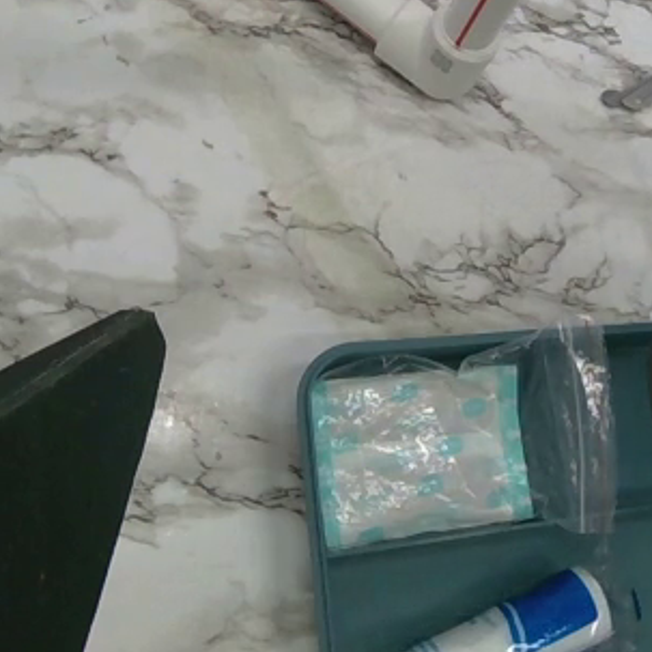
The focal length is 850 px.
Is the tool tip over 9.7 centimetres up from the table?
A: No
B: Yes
B
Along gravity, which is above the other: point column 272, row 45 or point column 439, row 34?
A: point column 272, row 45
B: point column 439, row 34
B
